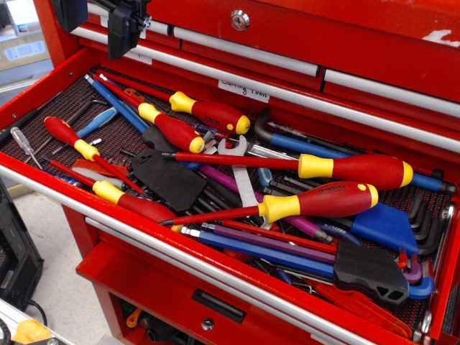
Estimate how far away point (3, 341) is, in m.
0.26
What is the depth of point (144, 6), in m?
0.32
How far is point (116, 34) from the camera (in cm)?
34.2
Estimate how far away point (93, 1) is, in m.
0.34
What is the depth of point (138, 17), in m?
0.33
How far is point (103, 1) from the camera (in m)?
0.34
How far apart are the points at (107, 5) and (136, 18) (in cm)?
2.7
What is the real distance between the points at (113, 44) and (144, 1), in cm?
5.2
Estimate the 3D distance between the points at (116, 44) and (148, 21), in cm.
3.5
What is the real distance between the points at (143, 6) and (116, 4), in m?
0.03
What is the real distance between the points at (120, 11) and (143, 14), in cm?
1.7
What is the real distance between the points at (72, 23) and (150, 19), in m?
0.09
